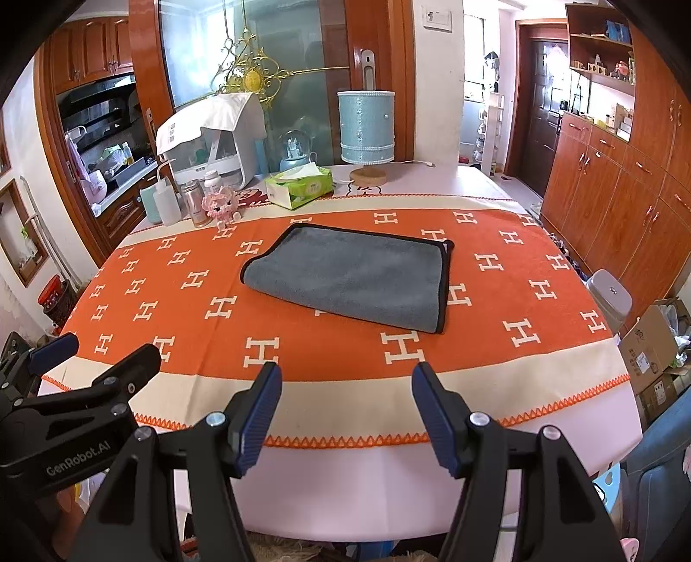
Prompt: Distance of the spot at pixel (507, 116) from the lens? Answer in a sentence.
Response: Its depth is about 210.7 cm.

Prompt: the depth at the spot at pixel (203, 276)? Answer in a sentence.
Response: I'd estimate 42.9 cm.

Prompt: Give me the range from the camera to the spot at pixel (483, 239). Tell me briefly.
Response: About 45.0 cm.

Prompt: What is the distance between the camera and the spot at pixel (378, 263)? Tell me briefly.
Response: 40.0 cm, roughly.

